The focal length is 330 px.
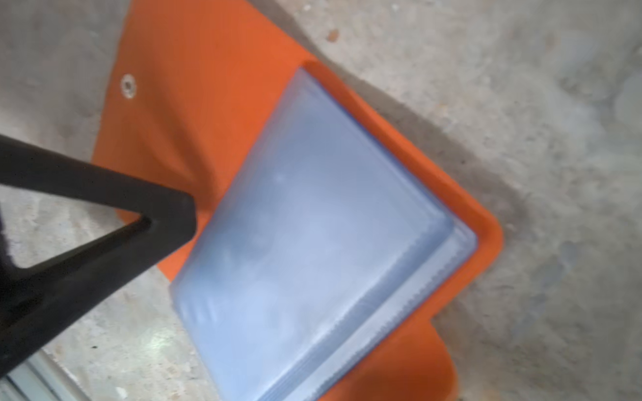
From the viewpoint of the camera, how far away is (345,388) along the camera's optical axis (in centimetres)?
9.6

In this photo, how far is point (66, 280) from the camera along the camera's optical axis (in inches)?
3.61

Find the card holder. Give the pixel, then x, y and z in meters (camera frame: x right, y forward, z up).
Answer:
(211, 63), at (-0.039, 0.124, 0.044)

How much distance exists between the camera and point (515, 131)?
0.092 meters

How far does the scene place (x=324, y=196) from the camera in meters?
0.094

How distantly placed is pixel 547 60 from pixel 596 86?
0.012 metres

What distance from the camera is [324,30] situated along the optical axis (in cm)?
11.1

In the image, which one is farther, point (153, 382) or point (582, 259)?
point (153, 382)

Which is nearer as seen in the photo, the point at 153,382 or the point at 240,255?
the point at 240,255

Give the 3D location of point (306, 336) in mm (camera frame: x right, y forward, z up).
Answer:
(-5, 93, -38)

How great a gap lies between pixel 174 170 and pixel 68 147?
76mm

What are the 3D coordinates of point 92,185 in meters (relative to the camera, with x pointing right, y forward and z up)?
(-0.063, 0.091, 0.003)

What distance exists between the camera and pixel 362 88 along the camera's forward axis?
0.107m

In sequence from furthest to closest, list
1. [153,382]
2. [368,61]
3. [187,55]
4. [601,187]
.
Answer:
[153,382], [187,55], [368,61], [601,187]

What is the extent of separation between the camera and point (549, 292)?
3.52 inches

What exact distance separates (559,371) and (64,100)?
0.735 feet

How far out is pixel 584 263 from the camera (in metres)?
0.087

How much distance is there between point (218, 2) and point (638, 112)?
0.123 meters
